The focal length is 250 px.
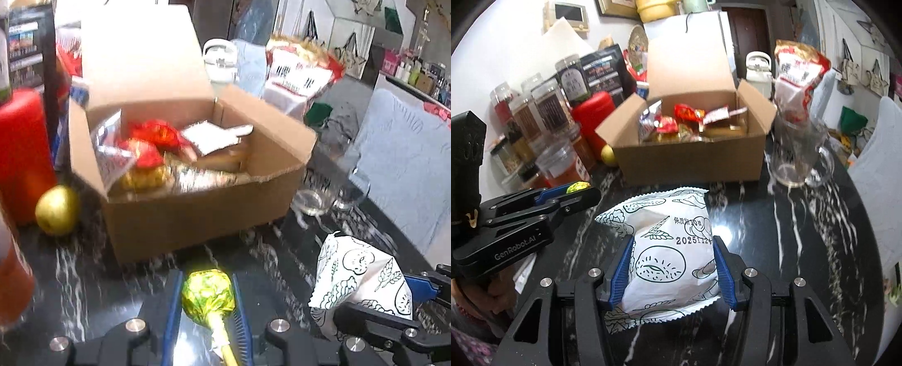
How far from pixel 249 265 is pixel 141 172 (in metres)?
0.180

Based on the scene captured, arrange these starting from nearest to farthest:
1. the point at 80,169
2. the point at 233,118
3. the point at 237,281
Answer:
the point at 237,281 < the point at 80,169 < the point at 233,118

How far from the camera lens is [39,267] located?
20.4 cm

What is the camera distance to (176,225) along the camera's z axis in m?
0.236

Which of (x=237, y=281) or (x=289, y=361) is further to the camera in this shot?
(x=237, y=281)

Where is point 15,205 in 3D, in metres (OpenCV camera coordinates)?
(-0.239, 0.018, 0.215)

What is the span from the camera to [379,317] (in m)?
0.097

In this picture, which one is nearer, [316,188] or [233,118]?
[316,188]

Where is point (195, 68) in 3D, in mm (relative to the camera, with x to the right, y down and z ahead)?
(-54, -219, 443)

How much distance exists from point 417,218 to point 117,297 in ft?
2.548

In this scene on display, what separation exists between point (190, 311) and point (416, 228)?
0.765m

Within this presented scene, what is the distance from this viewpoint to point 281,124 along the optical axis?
1.125 ft

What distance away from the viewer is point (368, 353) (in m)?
0.057

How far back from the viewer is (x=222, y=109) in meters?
0.442

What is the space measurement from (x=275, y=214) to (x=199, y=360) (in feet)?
0.685

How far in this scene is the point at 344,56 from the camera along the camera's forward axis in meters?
2.138

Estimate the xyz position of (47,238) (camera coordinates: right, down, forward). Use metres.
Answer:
(-0.208, 0.059, 0.237)

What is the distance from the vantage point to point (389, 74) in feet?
4.641

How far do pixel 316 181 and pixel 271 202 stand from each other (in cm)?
7.8

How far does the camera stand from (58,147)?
32.4cm

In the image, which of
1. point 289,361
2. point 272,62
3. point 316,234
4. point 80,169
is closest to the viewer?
point 289,361

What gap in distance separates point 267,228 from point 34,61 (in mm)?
406
